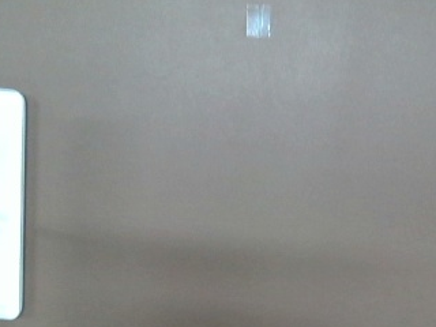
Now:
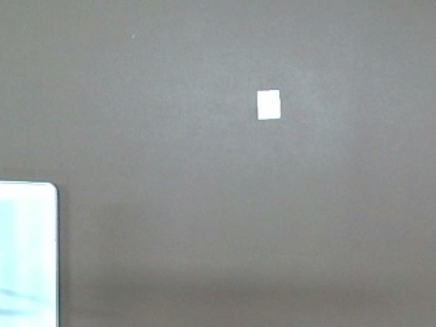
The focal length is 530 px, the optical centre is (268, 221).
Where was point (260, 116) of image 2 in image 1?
[249, 33]
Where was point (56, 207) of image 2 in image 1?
[23, 119]
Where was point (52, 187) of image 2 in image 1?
[19, 96]
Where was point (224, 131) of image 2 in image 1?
[208, 47]
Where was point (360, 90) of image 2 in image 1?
[358, 12]
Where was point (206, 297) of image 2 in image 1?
[180, 225]
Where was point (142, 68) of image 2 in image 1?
out of view
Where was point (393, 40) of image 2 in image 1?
out of view
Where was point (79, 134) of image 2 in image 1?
[51, 39]
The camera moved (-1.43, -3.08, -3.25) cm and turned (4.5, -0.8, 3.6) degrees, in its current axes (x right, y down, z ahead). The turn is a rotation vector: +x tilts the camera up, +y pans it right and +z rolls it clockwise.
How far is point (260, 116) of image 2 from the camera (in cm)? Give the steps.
In image 1: (249, 33)
Lens distortion: small
Corrected for the turn = (249, 33) rotated by (-4.5, 0.8, -3.6) degrees = (247, 80)
Shift in y = 80 − 116 = -36 px
Pixels from centre = 80 − 221 = -141 px
Depth = (focal length × move down − pixels from centre × move ahead) ÷ shift = (530 × (-3.08) − (-141) × (-3.25)) ÷ (-36) = (-1632.4 − 458.25) ÷ (-36) = -2090.65 ÷ (-36) = 58.1 cm
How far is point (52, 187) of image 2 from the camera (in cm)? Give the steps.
In image 1: (19, 96)
Lens distortion: small
Corrected for the turn = (19, 96) rotated by (-4.5, 0.8, -3.6) degrees = (25, 155)
Shift in y = 155 − 187 = -32 px
Pixels from centre = 155 − 221 = -66 px
Depth = (focal length × move down − pixels from centre × move ahead) ÷ shift = (530 × (-3.08) − (-66) × (-3.25)) ÷ (-32) = (-1632.4 − 214.5) ÷ (-32) = -1846.9 ÷ (-32) = 57.7 cm
